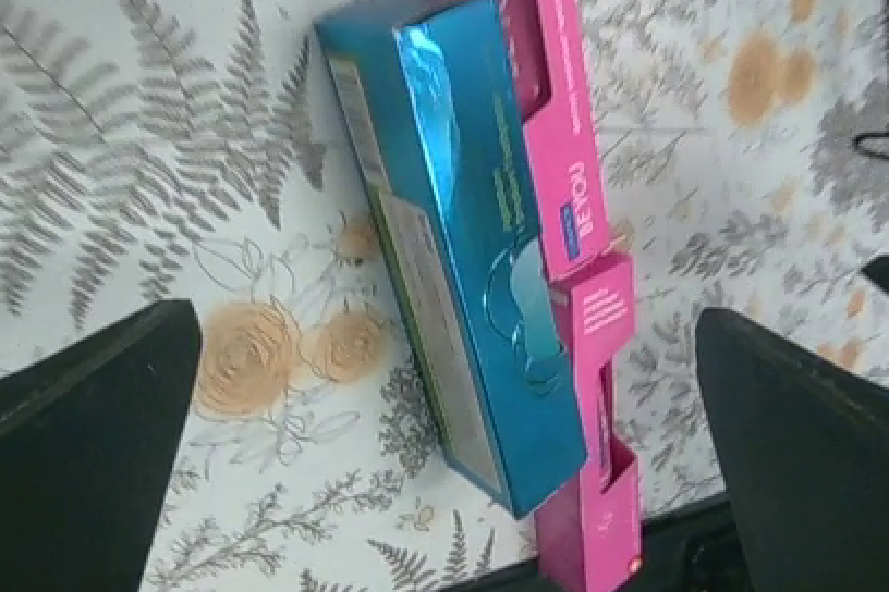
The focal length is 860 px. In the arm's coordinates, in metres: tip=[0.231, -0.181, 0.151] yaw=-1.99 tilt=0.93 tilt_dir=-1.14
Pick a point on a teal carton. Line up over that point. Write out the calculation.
Teal carton: pixel (417, 62)
Spot straight below the gripper: (144, 205)
Offset right in the image ~ 0.060 m
Offset up in the image ~ 0.041 m
Image right, in the arm's axes = (cos(yaw), sin(yaw)) = (cos(-1.99), sin(-1.99)) = (-0.407, -0.913)
Image up, in the arm's axes = (-sin(yaw), cos(yaw)) = (0.913, -0.407)
Move = offset right * image right + offset up * image up = 0.060 * (-0.407, -0.913) + 0.041 * (0.913, -0.407) = (0.013, -0.071) m
Target = tip + move = (0.231, -0.181) + (0.013, -0.071) = (0.244, -0.252) m
Distance to move = sqrt(0.013**2 + (-0.071)**2) = 0.072 m
Lined up to begin with (within 0.02 m)? 0.072 >= 0.02, so no
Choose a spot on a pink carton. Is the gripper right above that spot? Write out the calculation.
Pink carton: pixel (591, 519)
Spot straight below the gripper: (144, 205)
Offset right in the image ~ 0.169 m
Offset up in the image ~ -0.155 m
Image right, in the arm's axes = (cos(yaw), sin(yaw)) = (cos(-1.99), sin(-1.99)) = (-0.407, -0.913)
Image up, in the arm's axes = (-sin(yaw), cos(yaw)) = (0.913, -0.407)
Move = offset right * image right + offset up * image up = 0.169 * (-0.407, -0.913) + (-0.155) * (0.913, -0.407) = (-0.210, -0.091) m
Target = tip + move = (0.231, -0.181) + (-0.210, -0.091) = (0.021, -0.272) m
Distance to move = sqrt((-0.210)**2 + (-0.091)**2) = 0.229 m
Lined up (within 0.02 m)? 0.229 >= 0.02, so no
